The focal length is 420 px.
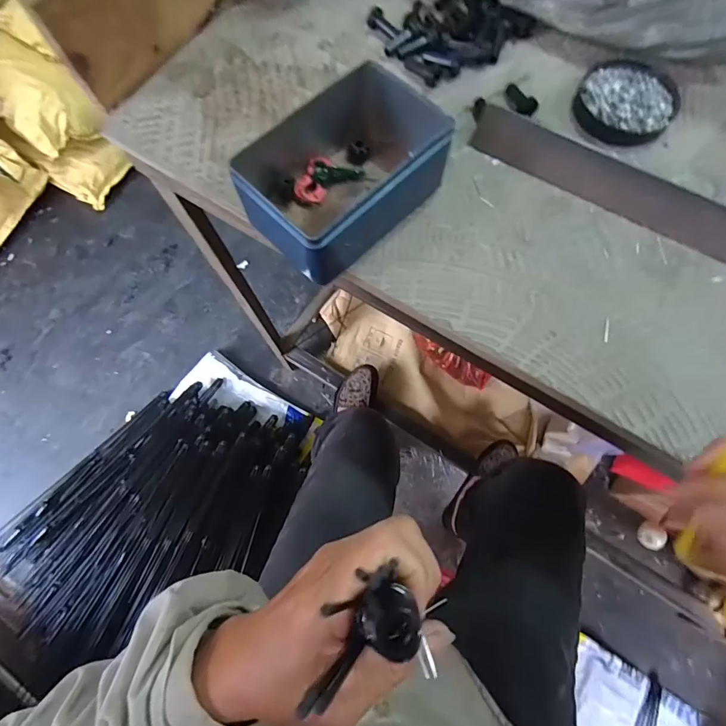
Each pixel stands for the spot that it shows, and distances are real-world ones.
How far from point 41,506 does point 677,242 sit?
137.7cm

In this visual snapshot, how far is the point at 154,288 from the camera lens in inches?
50.05

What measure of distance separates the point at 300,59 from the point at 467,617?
0.593m

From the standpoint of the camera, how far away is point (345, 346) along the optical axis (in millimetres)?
1053

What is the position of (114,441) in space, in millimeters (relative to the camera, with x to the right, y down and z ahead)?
(-666, 210, 1119)

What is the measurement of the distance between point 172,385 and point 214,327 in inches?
7.81

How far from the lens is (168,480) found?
3.006 ft

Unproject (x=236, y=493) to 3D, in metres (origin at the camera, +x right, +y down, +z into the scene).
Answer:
(-0.273, 0.281, 0.903)

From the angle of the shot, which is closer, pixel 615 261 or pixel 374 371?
pixel 615 261

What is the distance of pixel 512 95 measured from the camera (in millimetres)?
382

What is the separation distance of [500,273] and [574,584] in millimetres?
362

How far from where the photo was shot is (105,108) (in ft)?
1.259

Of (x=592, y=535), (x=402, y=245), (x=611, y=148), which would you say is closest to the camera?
(x=402, y=245)

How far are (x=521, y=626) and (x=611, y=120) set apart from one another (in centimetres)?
49.3

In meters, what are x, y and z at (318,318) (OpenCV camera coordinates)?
(-0.125, -0.125, 1.182)

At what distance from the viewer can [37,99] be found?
1.085m

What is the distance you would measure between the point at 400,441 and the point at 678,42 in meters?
0.908

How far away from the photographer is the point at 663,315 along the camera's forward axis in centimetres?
32.2

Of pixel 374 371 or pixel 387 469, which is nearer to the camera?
pixel 387 469

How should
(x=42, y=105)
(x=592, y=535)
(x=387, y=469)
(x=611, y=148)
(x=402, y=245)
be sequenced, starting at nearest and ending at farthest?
(x=402, y=245)
(x=611, y=148)
(x=387, y=469)
(x=592, y=535)
(x=42, y=105)

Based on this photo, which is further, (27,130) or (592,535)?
(27,130)

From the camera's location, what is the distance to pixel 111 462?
3.535ft

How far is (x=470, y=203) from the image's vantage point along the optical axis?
353 millimetres
